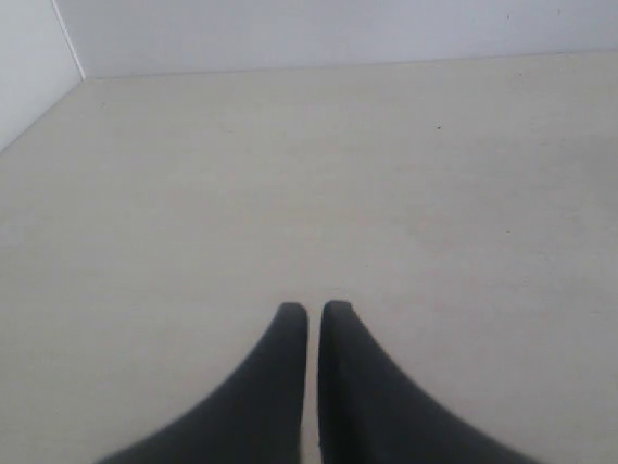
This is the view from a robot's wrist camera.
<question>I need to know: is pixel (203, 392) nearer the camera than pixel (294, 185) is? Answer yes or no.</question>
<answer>Yes.</answer>
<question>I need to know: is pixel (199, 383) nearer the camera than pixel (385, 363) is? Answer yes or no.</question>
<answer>No.</answer>
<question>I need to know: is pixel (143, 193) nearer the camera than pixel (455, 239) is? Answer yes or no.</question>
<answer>No.</answer>
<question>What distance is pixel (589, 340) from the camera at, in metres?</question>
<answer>Approximately 0.292 m.</answer>
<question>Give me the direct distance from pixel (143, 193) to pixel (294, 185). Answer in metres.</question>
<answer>My estimate is 0.140 m.</answer>
